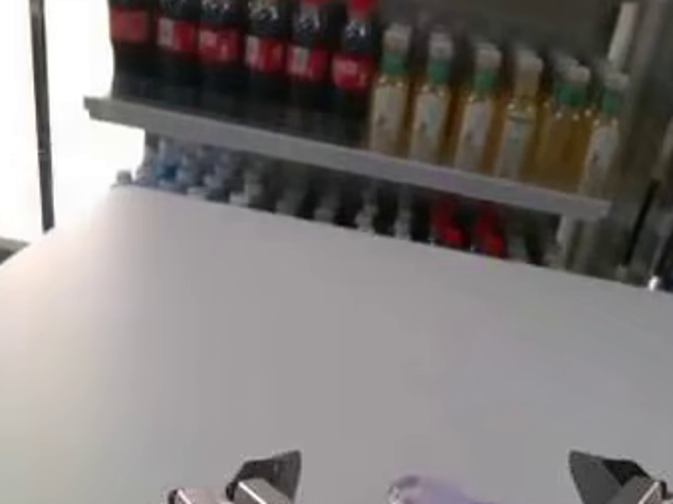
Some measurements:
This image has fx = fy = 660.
Does the spot at pixel column 78, row 493 lie beyond 5 inches of the camera? Yes or no? Yes.
which one is more distant the spot at pixel column 48, row 324 or the spot at pixel column 314, row 260 The spot at pixel column 314, row 260.
Which is the more faraway one, the spot at pixel column 562, row 173 or the spot at pixel column 34, row 328? The spot at pixel column 562, row 173.
What is the depth value of the spot at pixel column 233, row 78? Roughly is fine. Write numbers in words. Forty-four inches.
